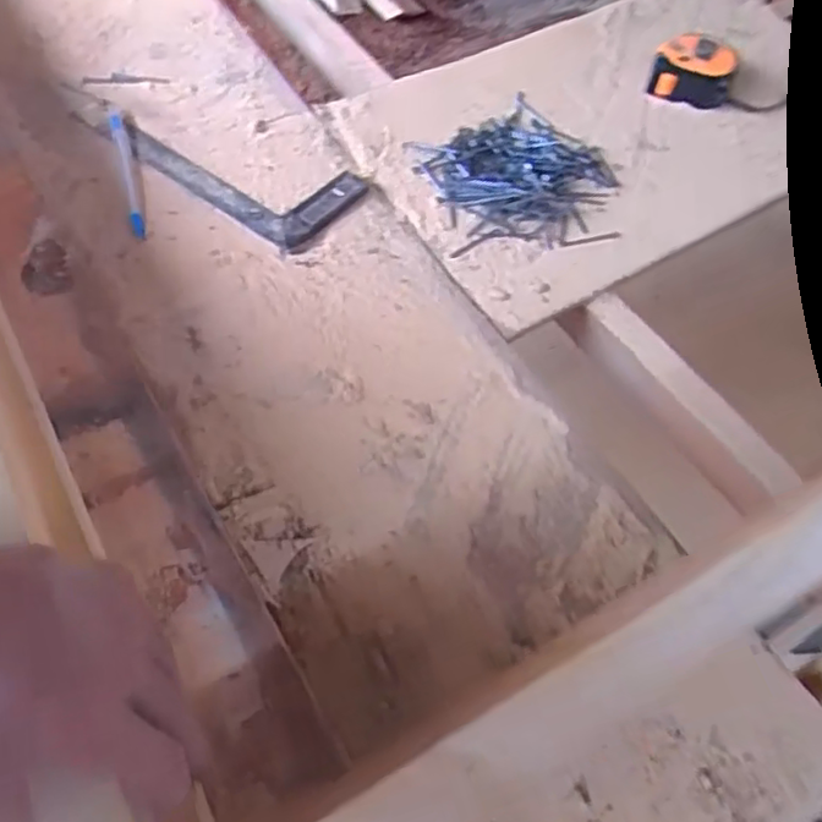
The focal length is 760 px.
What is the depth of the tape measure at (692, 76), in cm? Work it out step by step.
Edges: (653, 59), (732, 79)
Actual size parallel to the image plane ≈ 7.9 cm
Size in pixels = sqrt((732 - 653)^2 + (79 - 59)^2) = 81 px
Distance from the camera = focal length * actual size / size in pixels = 760 * 7.9 / 81 = 74.1 cm
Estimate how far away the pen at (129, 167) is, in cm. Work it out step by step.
Edges: (116, 109), (143, 239)
Actual size parallel to the image plane ≈ 11.0 cm
Size in pixels = sqrt((143 - 116)^2 + (239 - 109)^2) = 133 px
Distance from the camera = focal length * actual size / size in pixels = 760 * 11.0 / 133 = 62.9 cm
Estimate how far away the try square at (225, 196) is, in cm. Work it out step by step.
Edges: (128, 136), (369, 188)
Actual size parallel to the image plane ≈ 21.1 cm
Size in pixels = sqrt((369 - 128)^2 + (188 - 136)^2) = 247 px
Distance from the camera = focal length * actual size / size in pixels = 760 * 21.1 / 247 = 64.9 cm
